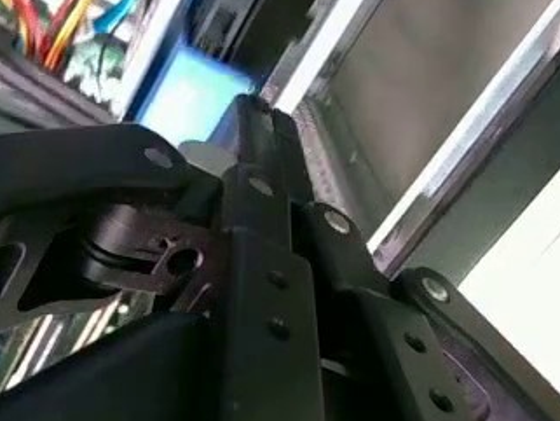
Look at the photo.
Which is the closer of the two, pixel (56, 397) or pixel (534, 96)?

pixel (56, 397)

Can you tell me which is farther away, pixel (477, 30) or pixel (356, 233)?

pixel (477, 30)

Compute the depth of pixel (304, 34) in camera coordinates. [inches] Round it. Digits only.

7

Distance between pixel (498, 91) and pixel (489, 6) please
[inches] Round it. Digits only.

3

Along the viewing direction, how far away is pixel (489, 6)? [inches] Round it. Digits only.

9

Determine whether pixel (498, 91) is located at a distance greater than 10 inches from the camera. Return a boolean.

false

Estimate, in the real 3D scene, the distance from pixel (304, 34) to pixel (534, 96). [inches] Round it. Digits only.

2

